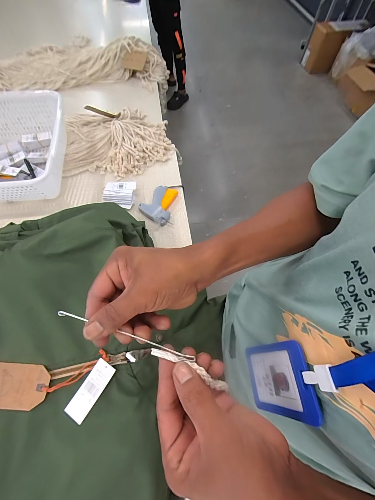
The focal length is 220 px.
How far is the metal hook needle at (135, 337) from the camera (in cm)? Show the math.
Endpoints: (57, 312), (195, 360)
Physical size ≈ 13.3 cm
Size in the image = √((195 - 57)² + (360 - 312)²) = 146 px
Distance from the camera = focal length × physical size / size in the image = 220 × 13.3 / 146 = 20.0 cm
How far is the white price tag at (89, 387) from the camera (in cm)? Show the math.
Endpoints: (108, 363), (71, 418)
Physical size ≈ 10.1 cm
Size in the image = √((108 - 71)² + (418 - 363)²) = 66 px
Distance from the camera = focal length × physical size / size in the image = 220 × 10.1 / 66 = 33.7 cm
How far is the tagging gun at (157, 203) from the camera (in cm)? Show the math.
Endpoints: (165, 185), (153, 221)
Physical size ≈ 10.9 cm
Size in the image = √((165 - 153)² + (221 - 185)²) = 38 px
Distance from the camera = focal length × physical size / size in the image = 220 × 10.9 / 38 = 63.1 cm
